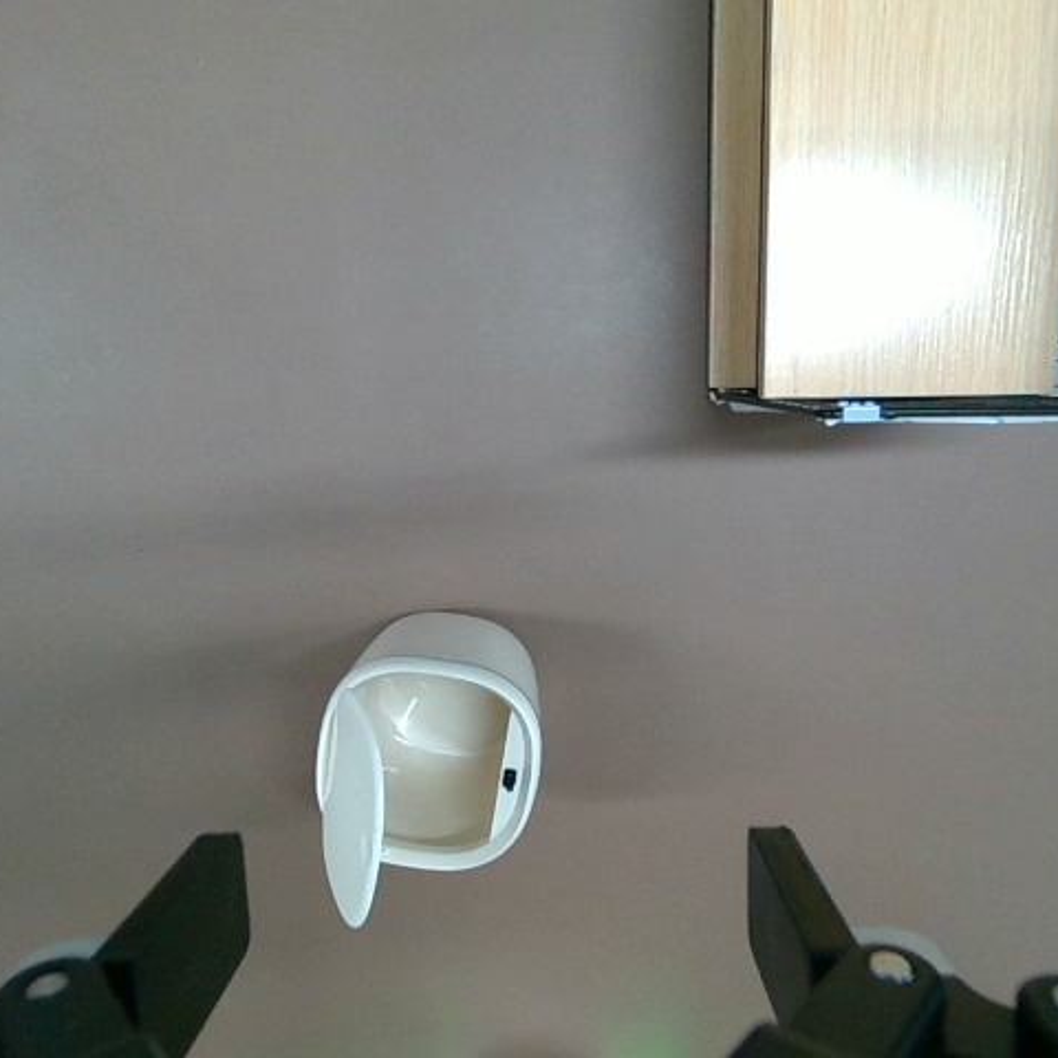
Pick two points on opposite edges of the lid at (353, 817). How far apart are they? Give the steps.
True size ≈ 12.0 cm
Opposite edges: (353, 704), (353, 926)
Size in the image = 926 - 704 = 222 px
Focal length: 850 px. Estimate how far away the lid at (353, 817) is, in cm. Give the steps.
Distance from the camera = focal length * true size / size in the image = 850 * 12.0 / 222 = 45.9 cm
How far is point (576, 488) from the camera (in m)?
0.613
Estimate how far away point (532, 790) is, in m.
0.516
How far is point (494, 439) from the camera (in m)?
0.606
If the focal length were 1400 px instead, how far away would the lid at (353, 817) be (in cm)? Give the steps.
Distance from the camera = focal length * true size / size in the image = 1400 * 12.0 / 222 = 75.7 cm
